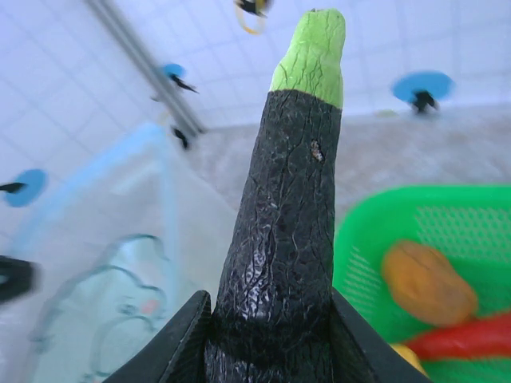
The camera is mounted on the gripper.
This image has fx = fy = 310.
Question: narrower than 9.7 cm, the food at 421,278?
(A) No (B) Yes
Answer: (B)

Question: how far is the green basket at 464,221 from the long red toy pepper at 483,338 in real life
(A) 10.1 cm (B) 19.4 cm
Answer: (A)

